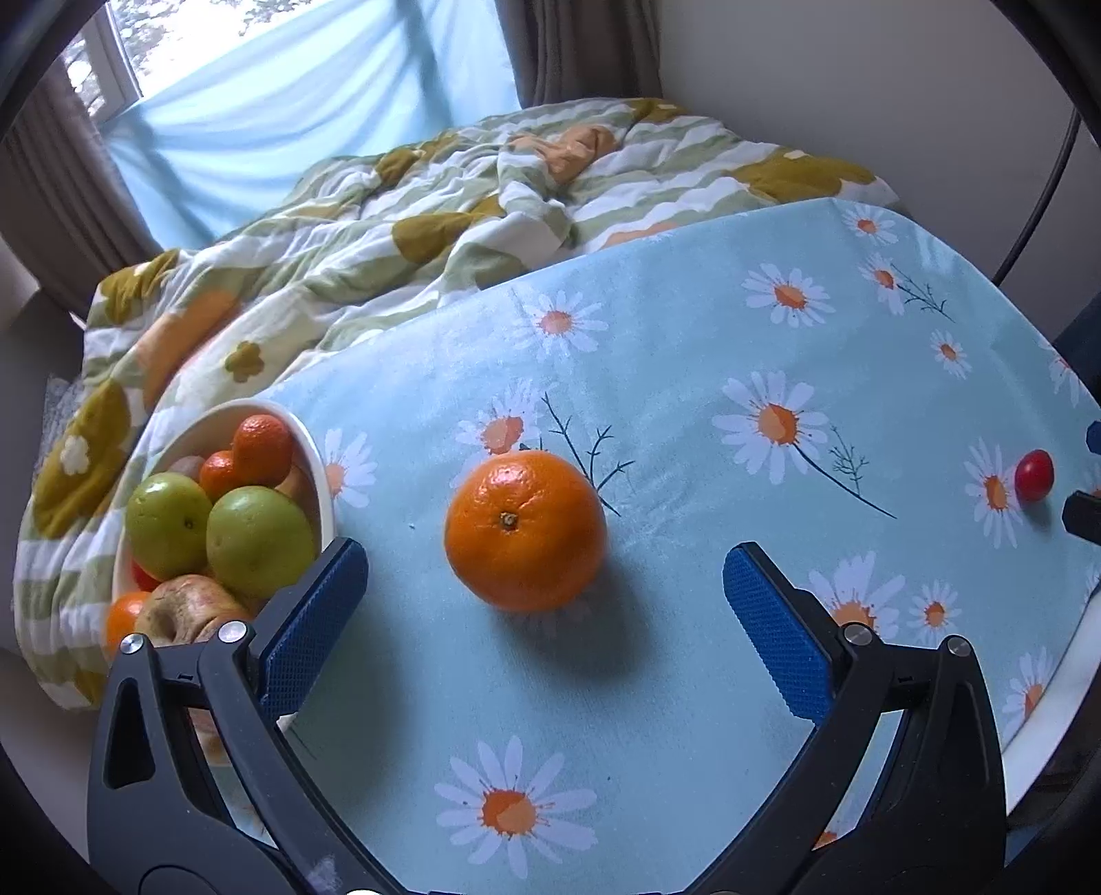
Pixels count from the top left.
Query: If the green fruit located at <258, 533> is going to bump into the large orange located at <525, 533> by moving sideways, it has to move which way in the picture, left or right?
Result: Right
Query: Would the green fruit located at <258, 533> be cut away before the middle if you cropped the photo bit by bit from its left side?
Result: Yes
